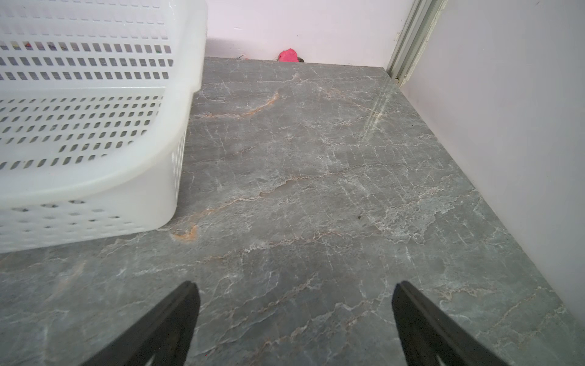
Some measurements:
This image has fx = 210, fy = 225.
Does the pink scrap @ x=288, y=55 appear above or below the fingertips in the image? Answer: above
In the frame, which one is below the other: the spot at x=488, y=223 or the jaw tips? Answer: the jaw tips
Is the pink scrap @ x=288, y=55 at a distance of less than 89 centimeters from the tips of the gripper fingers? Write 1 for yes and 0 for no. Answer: 1
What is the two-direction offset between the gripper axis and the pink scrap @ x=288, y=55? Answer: 1.0 centimeters left, then 11.2 centimeters up
